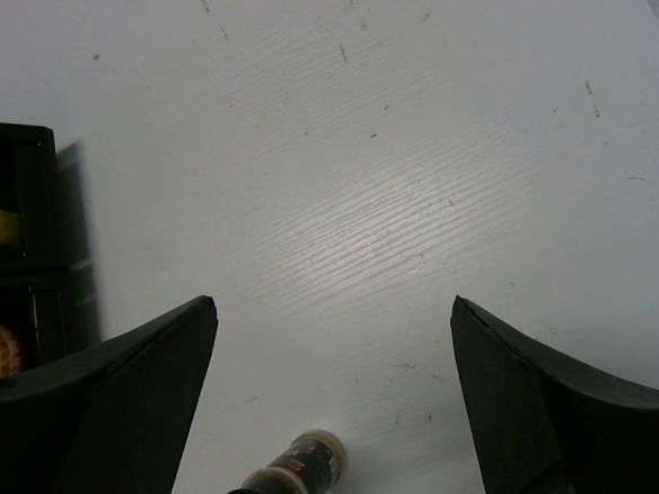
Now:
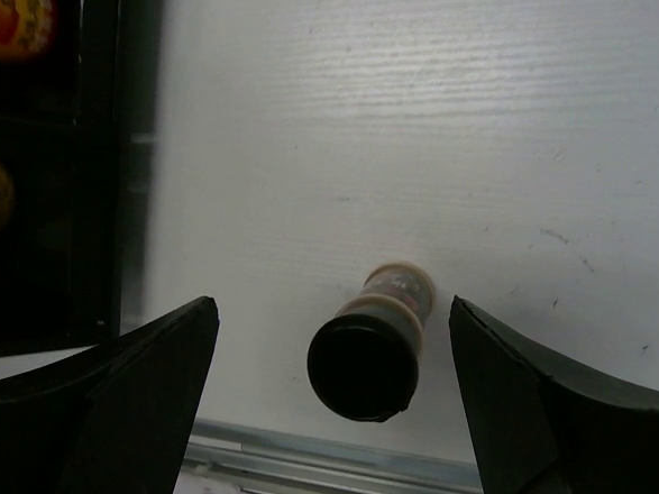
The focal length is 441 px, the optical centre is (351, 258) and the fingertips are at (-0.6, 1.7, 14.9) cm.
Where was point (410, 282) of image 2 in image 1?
[305, 447]
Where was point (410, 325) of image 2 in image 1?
out of view
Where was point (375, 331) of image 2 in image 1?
out of view
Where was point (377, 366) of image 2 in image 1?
out of view
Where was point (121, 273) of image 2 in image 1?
out of view
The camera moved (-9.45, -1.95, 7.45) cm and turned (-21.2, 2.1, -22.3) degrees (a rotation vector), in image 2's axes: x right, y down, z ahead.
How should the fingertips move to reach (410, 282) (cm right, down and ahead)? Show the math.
In image 1: (305, 447)
Lens distortion: small
Corrected for the turn = (305, 447) rotated by (21.2, -2.1, 22.3) degrees = (259, 246)
Shift in x = 259 - 410 = -151 px
Pixels from centre = 259 - 351 = -92 px
Depth = (focal length * move right - pixels from centre * move ahead) / shift = (441 * (-9.45) - (-92) * 7.45) / (-151) = (-4167.45 - (-685.4)) / (-151) = -3482.05 / (-151) = 23.1 cm
Right of the camera = (x - centre x) * depth / focal length = (410 - 351) * 23.1 / 441 = 3.1 cm
Down from the camera = (y - centre y) * depth / focal length = (282 - 258) * 23.1 / 441 = 1.3 cm
From the fingertips = (right, down, depth) - fingertips = (3.1, 1.3, 23.1) - (-0.6, 1.7, 14.9) = (3.7, -0.4, 8.2) cm
Between the fingers? no
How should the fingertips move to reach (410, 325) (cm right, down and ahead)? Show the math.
In image 1: out of view, so can't triangulate
Depth ≈ 16.5 cm
Right of the camera = (x - centre x) * depth / focal length = (410 - 351) * 16.5 / 441 = 2.2 cm
Down from the camera = (y - centre y) * depth / focal length = (325 - 258) * 16.5 / 441 = 2.5 cm
From the fingertips = (right, down, depth) - fingertips = (2.2, 2.5, 16.5) - (-0.6, 1.7, 14.9) = (2.8, 0.8, 1.6) cm
Between the fingers? maybe
